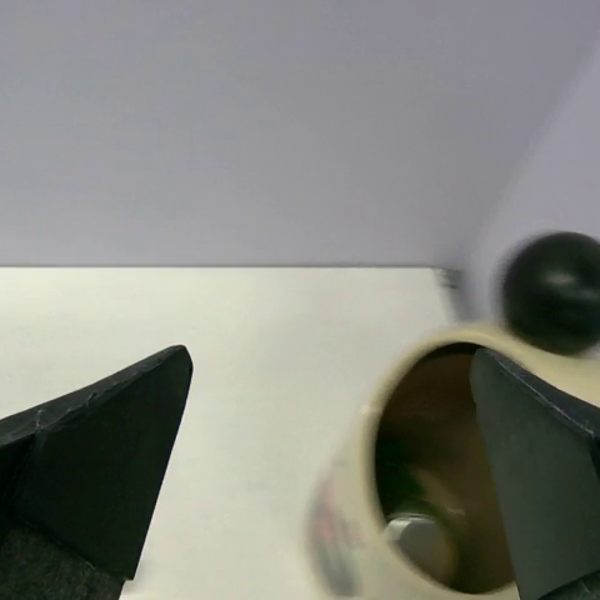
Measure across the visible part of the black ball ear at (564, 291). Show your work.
True span: about 6.8 cm
Endpoints: (564, 233), (564, 354)
Span in the image = 354 - 233 = 121 px
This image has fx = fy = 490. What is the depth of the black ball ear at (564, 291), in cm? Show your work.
Depth = focal length * true span / span in the image = 490 * 6.8 / 121 = 27.5 cm
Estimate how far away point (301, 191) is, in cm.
58.5
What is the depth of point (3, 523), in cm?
7.1
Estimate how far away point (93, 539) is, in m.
0.095
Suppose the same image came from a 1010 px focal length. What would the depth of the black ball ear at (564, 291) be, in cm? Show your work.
Depth = focal length * true span / span in the image = 1010 * 6.8 / 121 = 56.8 cm
